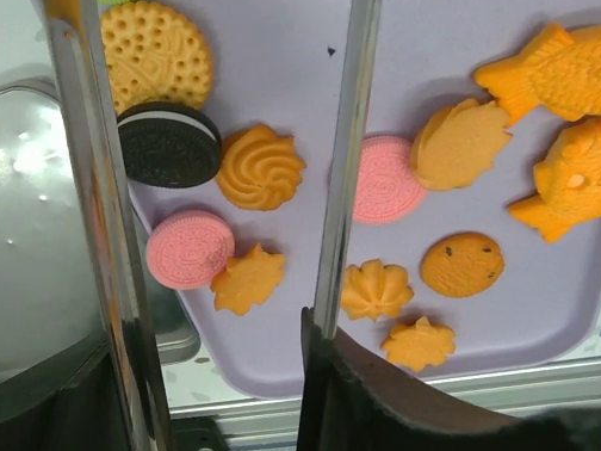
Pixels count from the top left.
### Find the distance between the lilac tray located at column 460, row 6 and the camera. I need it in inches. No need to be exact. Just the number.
7

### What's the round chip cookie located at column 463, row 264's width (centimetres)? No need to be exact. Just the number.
4

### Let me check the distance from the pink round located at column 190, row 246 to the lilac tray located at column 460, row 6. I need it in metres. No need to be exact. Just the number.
0.15

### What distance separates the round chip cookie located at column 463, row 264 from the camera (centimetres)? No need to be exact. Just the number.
24

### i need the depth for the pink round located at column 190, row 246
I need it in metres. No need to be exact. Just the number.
0.23

